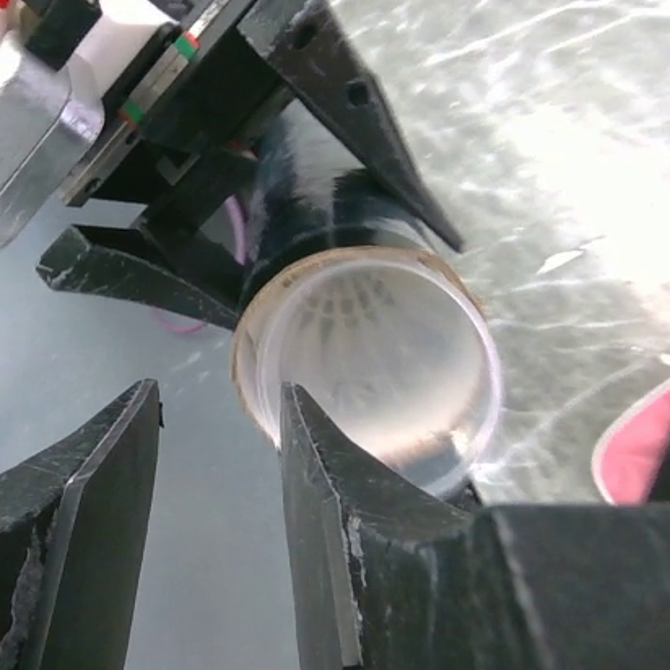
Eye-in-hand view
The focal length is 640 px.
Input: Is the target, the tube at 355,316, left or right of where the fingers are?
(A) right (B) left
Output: A
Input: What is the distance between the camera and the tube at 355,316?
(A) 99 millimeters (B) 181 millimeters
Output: B
